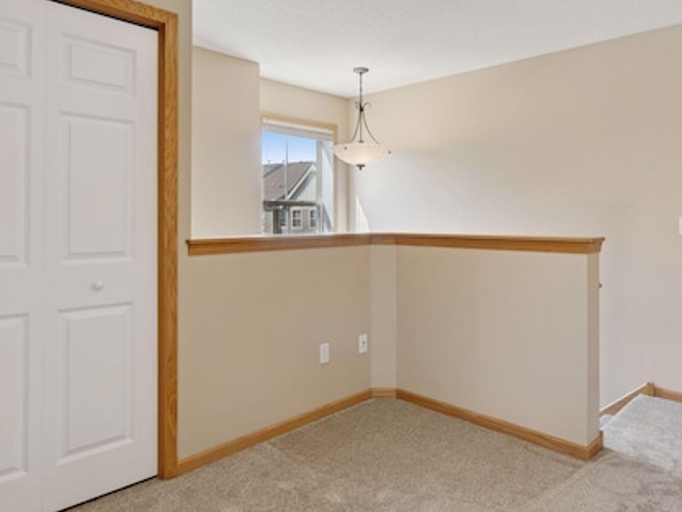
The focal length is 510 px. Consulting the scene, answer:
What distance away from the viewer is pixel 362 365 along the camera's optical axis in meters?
3.27

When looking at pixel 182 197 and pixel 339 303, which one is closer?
pixel 182 197

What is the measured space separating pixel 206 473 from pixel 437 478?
3.40ft

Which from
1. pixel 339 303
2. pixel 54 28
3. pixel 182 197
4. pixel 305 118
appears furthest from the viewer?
pixel 305 118

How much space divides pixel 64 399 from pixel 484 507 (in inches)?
67.8

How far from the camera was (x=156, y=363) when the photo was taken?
2.36m

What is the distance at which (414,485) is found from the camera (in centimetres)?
226

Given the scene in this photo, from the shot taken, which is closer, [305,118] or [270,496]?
[270,496]

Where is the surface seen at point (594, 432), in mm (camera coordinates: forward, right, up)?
(2498, 1246, -860)

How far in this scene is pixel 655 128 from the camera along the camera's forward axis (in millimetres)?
3250

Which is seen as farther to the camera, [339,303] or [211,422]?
[339,303]

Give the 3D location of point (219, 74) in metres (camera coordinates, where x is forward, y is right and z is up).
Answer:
(4.12, -0.98, 1.48)

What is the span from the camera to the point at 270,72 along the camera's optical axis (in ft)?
14.9

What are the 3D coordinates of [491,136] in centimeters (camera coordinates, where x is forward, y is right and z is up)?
(422, 128, 102)

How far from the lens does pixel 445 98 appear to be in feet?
14.9

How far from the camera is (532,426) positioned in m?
2.64

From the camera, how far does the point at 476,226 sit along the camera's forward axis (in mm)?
4432

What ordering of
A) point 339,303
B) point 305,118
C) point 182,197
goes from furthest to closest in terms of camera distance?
point 305,118 → point 339,303 → point 182,197

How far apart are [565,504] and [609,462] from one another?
502 millimetres

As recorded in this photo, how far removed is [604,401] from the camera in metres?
3.63

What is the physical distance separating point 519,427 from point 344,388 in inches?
40.5

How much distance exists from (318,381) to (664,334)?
2.27 meters

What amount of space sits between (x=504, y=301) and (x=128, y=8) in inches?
89.1
